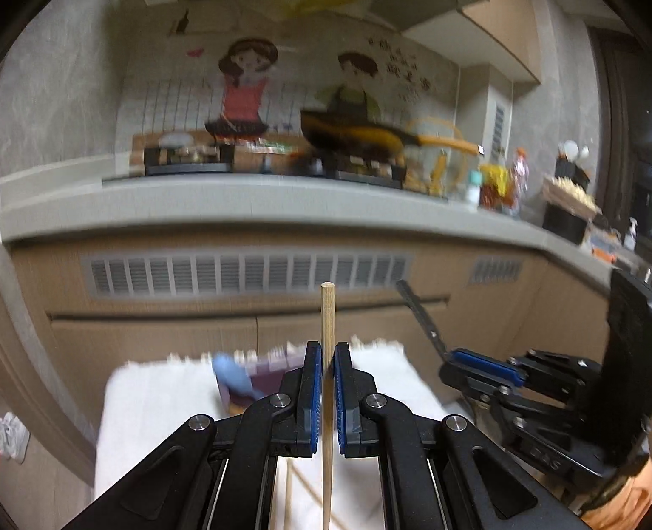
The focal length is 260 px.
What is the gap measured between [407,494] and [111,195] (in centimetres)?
39.1

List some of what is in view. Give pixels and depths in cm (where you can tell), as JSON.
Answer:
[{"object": "yellow pan", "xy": [367, 134], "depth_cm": 53.5}, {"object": "wooden chopstick", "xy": [327, 315]}, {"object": "grey counter", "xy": [282, 213], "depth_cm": 34.5}, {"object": "white cloth-covered table", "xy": [155, 409], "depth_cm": 30.4}]

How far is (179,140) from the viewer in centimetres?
70.8

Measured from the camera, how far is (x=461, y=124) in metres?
0.957

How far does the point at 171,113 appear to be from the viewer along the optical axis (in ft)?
2.150

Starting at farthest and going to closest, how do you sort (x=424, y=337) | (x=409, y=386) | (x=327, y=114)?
(x=424, y=337) → (x=327, y=114) → (x=409, y=386)

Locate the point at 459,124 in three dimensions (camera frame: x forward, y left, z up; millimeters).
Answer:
(969, -610, 655)

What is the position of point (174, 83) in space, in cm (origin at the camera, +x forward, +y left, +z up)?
(60.8, 50.2, 61.7)

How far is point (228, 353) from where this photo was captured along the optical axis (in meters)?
0.436

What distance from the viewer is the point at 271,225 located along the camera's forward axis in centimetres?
37.2

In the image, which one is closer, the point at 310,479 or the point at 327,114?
the point at 310,479

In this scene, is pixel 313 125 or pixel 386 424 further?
pixel 313 125

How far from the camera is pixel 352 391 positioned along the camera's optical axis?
8.6cm

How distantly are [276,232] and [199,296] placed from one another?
0.515 feet

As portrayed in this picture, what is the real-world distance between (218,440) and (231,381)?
25.4 cm

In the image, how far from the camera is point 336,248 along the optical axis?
422 millimetres

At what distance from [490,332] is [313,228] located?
2.373 feet

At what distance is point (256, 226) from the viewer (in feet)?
1.195
